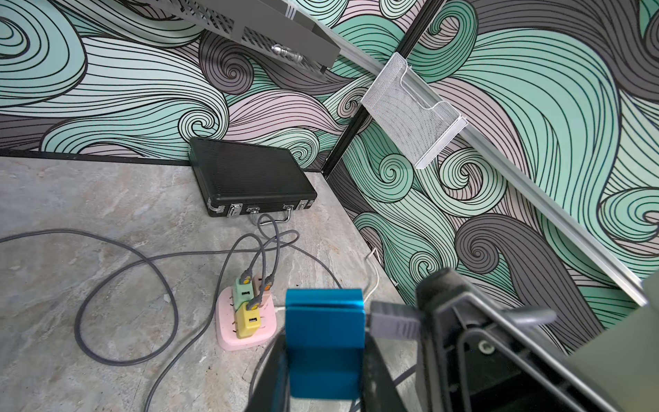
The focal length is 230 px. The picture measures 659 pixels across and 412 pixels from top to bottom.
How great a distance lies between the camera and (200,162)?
1.750ft

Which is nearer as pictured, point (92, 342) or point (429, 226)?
point (92, 342)

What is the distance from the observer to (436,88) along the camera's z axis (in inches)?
26.34

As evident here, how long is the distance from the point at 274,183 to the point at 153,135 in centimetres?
29.2

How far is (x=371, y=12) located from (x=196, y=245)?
65.9 cm

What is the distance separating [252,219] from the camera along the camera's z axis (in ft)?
1.91

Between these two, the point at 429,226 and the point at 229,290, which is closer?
the point at 229,290

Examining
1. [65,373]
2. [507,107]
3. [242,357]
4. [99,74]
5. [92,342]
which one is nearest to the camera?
[65,373]

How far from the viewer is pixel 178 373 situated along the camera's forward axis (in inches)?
13.01

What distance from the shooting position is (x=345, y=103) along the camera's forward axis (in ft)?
2.56

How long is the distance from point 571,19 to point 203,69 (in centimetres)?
76.3

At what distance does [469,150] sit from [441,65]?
0.777ft

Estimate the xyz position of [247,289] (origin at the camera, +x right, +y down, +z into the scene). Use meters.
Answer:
(-0.138, 0.131, 0.385)

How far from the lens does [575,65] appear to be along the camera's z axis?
1.596ft

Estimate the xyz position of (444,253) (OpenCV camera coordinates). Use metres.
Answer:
(0.329, 0.128, 0.675)

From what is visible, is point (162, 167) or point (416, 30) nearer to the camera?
point (162, 167)

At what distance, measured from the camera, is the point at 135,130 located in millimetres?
507

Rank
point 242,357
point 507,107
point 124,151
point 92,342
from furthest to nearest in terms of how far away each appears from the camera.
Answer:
point 507,107
point 124,151
point 242,357
point 92,342

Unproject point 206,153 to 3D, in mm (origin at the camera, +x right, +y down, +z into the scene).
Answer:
(-297, -118, 556)

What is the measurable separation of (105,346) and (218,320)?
143mm

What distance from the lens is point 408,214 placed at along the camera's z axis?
743mm

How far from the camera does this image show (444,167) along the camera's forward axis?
66.5cm

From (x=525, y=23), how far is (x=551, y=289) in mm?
558
